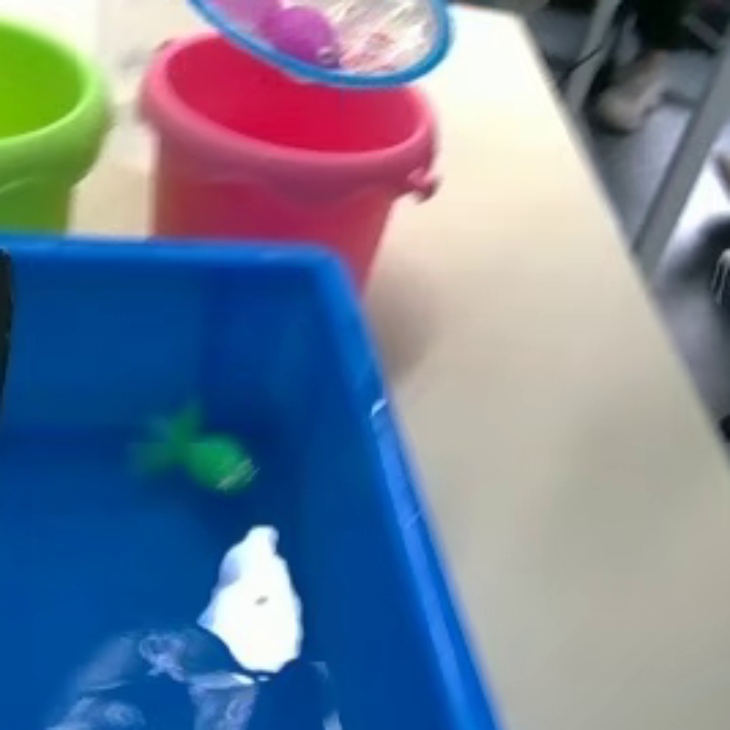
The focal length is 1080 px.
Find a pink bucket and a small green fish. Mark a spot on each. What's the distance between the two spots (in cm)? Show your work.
Pink bucket: at (274, 157), depth ~ 35.6 cm
Small green fish: at (179, 444), depth ~ 34.1 cm
Gap in the image plane ~ 9.6 cm
Depth gap = 35.6 - 34.1 = 1.5 cm
Total distance = sqrt(gap in the image plane**2 + depth gap**2) = sqrt(9.6**2 + 1.5**2) = 9.7 cm
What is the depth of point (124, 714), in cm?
26.3
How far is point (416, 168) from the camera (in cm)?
37.7
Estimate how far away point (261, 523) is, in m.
0.32
